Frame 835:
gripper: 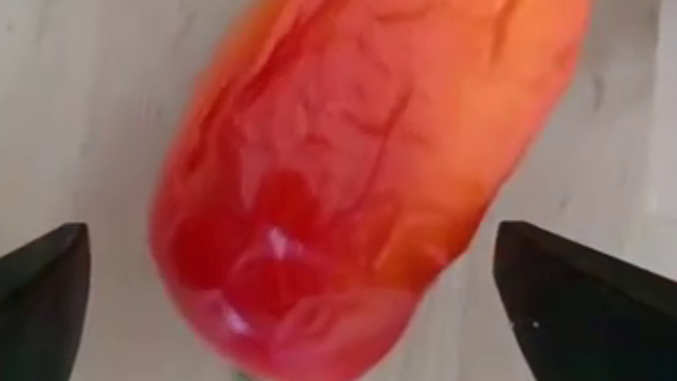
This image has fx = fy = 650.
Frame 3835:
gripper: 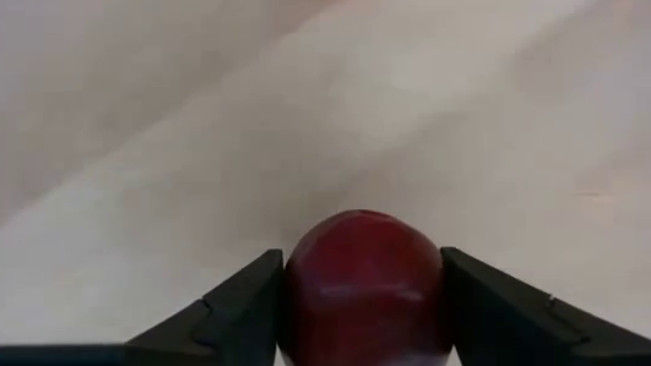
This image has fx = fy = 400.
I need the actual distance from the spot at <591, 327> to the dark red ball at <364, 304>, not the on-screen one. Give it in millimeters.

41

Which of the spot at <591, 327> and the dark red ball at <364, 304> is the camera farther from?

dark red ball at <364, 304>

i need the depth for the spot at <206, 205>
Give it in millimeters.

126

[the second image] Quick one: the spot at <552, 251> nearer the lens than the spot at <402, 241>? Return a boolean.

False

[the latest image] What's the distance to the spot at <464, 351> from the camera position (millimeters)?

89

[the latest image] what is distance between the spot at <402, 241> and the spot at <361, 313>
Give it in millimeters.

20

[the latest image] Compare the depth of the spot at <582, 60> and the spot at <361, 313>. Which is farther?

spot at <582, 60>

